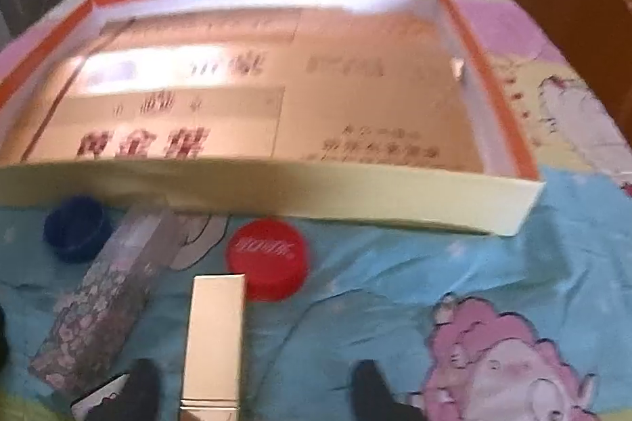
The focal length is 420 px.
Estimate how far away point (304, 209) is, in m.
0.164
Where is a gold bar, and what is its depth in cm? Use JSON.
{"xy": [208, 420], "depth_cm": 11.2}
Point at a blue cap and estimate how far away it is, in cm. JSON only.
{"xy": [76, 231], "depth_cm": 17.1}
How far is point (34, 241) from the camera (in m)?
0.181
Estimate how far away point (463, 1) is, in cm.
30.7
